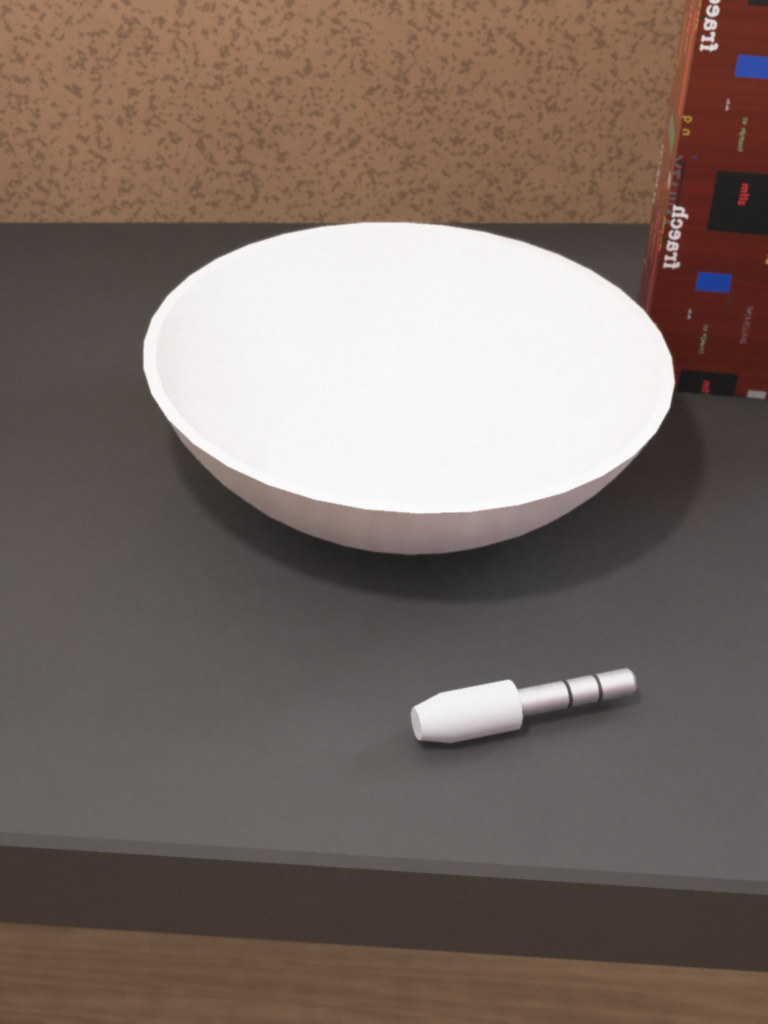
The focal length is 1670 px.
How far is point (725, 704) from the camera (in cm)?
39.5
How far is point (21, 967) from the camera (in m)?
1.098
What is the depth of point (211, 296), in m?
0.464
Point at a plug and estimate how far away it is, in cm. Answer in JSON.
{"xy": [510, 705], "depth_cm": 37.7}
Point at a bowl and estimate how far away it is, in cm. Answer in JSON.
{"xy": [407, 382], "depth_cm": 48.8}
